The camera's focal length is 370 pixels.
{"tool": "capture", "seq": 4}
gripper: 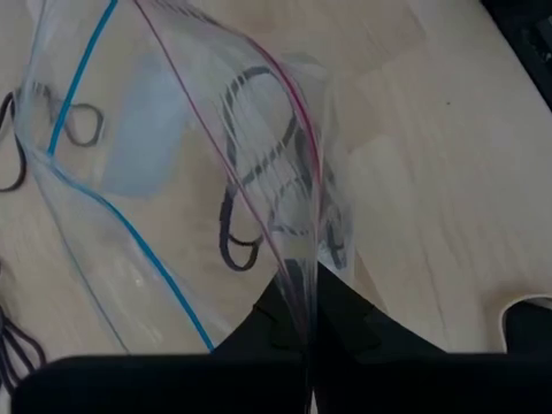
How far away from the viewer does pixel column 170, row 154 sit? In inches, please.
8.8
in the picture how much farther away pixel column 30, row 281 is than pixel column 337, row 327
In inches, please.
7.0
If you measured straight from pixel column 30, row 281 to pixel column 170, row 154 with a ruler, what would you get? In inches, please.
5.2
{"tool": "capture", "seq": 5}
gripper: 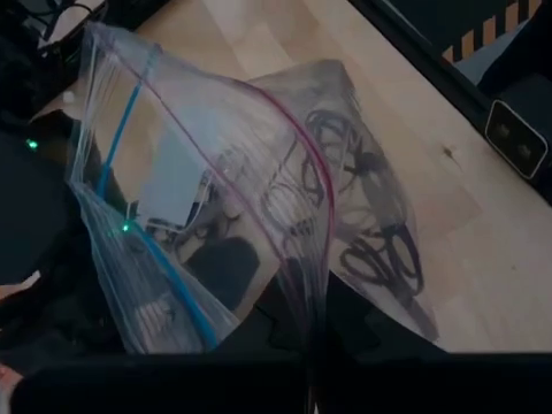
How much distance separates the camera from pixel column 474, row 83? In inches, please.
10.7
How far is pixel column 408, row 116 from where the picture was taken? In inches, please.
11.3
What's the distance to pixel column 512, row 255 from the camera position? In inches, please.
8.9
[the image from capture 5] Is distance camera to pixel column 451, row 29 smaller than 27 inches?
nope
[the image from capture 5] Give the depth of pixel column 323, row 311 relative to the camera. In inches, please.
3.1
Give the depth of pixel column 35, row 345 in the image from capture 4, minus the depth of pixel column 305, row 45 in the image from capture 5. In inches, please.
-4.5
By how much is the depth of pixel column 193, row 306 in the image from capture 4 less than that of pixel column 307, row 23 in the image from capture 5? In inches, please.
5.7
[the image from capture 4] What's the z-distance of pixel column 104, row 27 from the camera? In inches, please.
9.4
